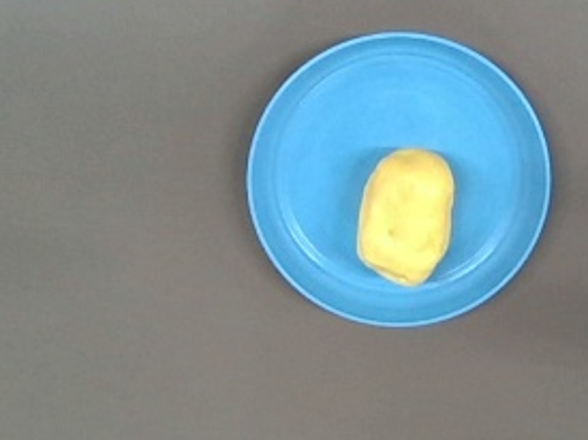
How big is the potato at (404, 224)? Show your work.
True size ≈ 8.4 cm
Opposite edges: (401, 282), (410, 150)
Size in the image = sqrt((410 - 401)^2 + (282 - 150)^2) = 132 px
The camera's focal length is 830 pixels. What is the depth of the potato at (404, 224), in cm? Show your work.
Distance from the camera = focal length * true size / size in the image = 830 * 8.4 / 132 = 52.8 cm
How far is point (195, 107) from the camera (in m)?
0.552
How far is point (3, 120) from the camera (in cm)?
55.3
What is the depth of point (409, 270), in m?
0.525
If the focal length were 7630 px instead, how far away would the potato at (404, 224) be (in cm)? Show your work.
Distance from the camera = focal length * true size / size in the image = 7630 * 8.4 / 132 = 485.5 cm
